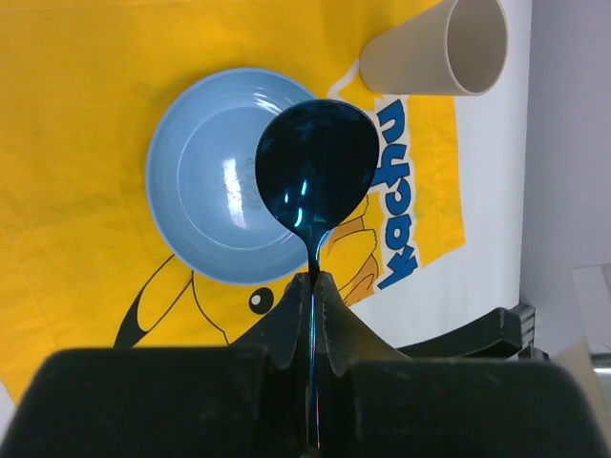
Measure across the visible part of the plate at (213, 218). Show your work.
True size ~ 18.9 cm
Edge pixels: (223, 282), (232, 69)
Size in the image = sqrt((232 - 223)**2 + (282 - 69)**2) = 213 px
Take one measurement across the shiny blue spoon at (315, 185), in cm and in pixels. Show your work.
True size ~ 4.0 cm
Edge pixels: (257, 153), (354, 208)
Size in the image = sqrt((354 - 257)**2 + (208 - 153)**2) = 112 px
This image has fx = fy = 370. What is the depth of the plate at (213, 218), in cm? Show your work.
Distance from the camera = focal length * true size / size in the image = 370 * 18.9 / 213 = 32.8 cm
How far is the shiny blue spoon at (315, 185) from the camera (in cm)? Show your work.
Distance from the camera = focal length * true size / size in the image = 370 * 4.0 / 112 = 13.2 cm
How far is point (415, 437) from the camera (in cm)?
2.9
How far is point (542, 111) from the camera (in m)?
0.617
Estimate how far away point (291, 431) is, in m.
0.065
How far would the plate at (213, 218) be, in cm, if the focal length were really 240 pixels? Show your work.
Distance from the camera = focal length * true size / size in the image = 240 * 18.9 / 213 = 21.3 cm
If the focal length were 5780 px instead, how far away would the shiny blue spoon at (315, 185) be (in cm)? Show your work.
Distance from the camera = focal length * true size / size in the image = 5780 * 4.0 / 112 = 206.4 cm
